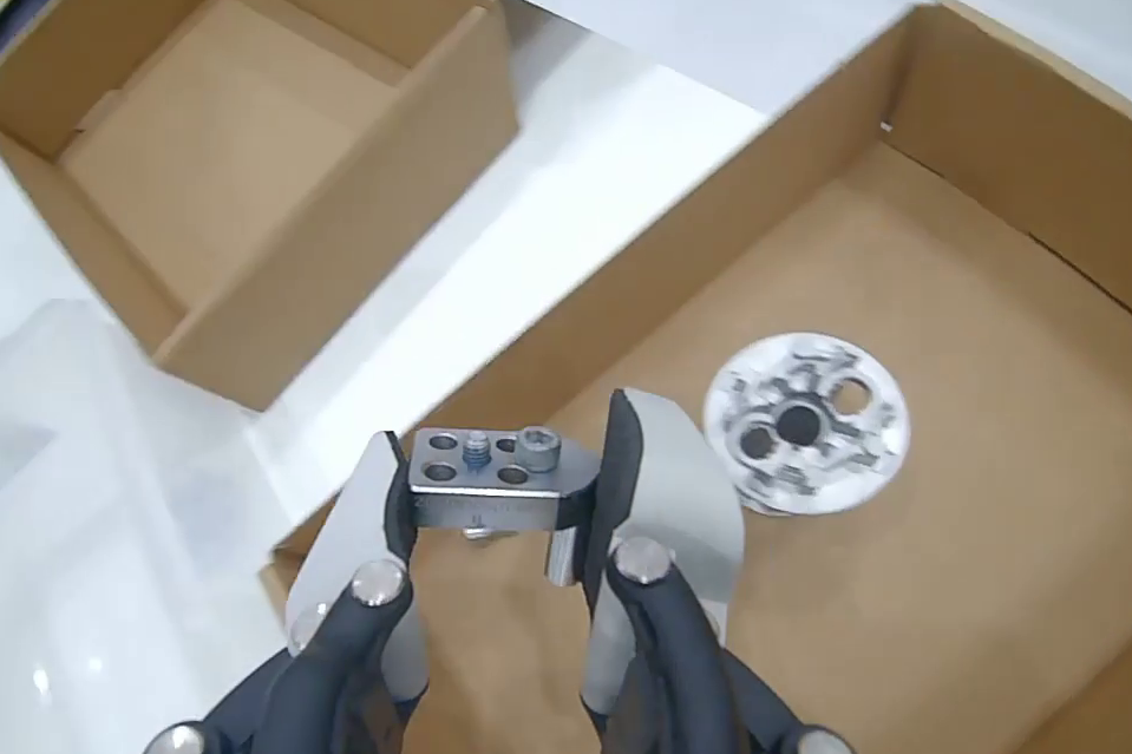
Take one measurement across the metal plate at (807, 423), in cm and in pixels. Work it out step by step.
Real size ≈ 5.7 cm
Edge pixels: (766, 338), (850, 507)
Size in the image = sqrt((850 - 766)^2 + (507 - 338)^2) = 189 px
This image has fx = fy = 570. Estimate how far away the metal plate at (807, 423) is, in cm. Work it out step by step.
Depth = focal length * real size / size in the image = 570 * 5.7 / 189 = 17.2 cm
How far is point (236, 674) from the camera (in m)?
0.260
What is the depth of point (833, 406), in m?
0.173
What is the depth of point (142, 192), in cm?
36.8
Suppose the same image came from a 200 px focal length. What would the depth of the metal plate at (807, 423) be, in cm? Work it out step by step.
Depth = focal length * real size / size in the image = 200 * 5.7 / 189 = 6.0 cm
